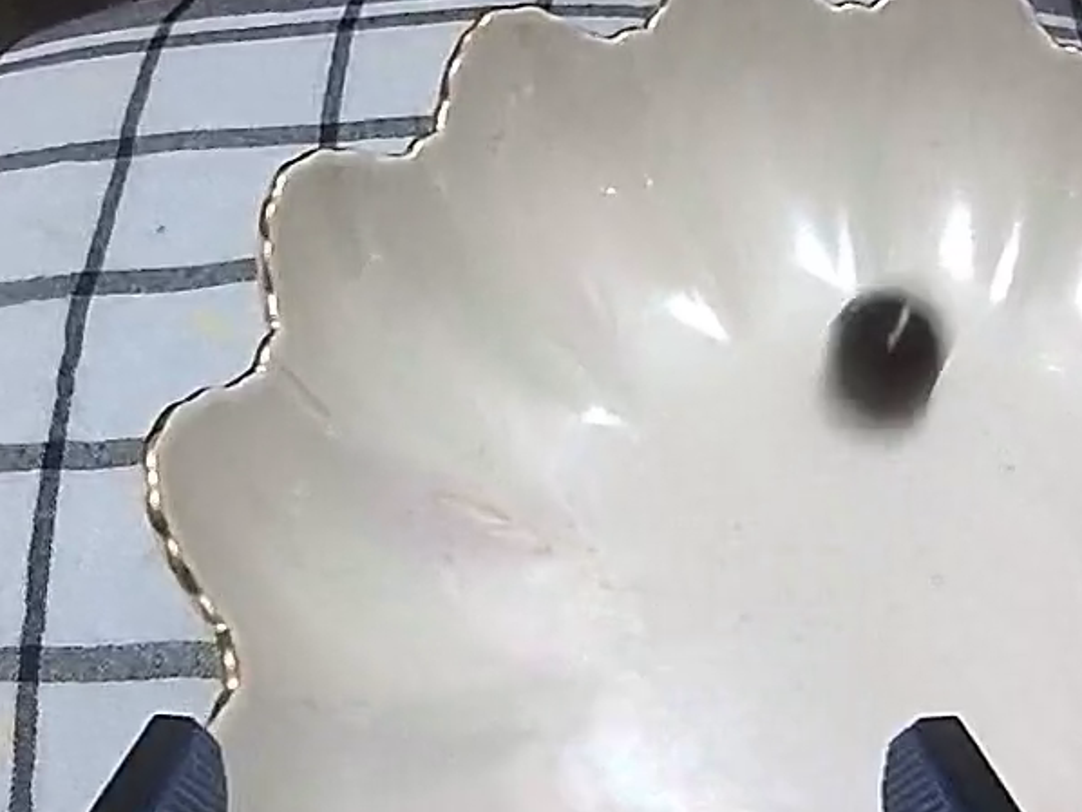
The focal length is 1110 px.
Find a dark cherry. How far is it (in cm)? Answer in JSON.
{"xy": [883, 344], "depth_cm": 24.9}
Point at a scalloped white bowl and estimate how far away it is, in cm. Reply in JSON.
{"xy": [581, 613], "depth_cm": 22.0}
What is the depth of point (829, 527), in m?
0.23
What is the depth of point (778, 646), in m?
0.22
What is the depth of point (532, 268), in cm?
24.0
